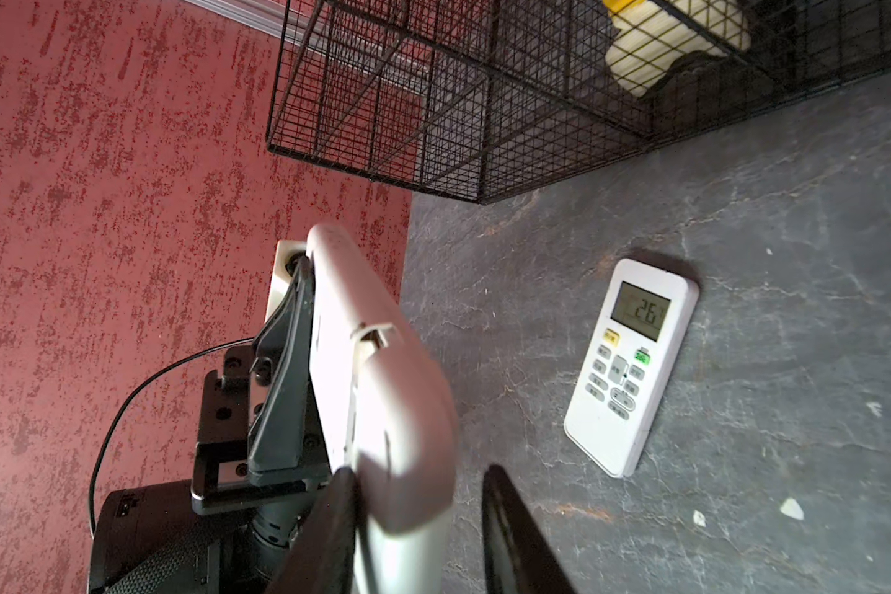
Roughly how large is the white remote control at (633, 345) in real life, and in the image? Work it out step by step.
True span ≈ 12.9 cm
Endpoints: (593, 459), (660, 270)
Span in the image = sqrt((660 - 593)^2 + (459 - 270)^2) = 201 px
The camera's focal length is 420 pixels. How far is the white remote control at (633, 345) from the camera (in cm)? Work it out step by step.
Depth = focal length * true span / span in the image = 420 * 12.9 / 201 = 27.0 cm
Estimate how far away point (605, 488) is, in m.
0.294
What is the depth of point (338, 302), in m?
0.120
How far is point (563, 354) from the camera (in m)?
0.348
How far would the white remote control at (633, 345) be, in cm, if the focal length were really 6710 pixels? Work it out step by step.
Depth = focal length * true span / span in the image = 6710 * 12.9 / 201 = 430.6 cm
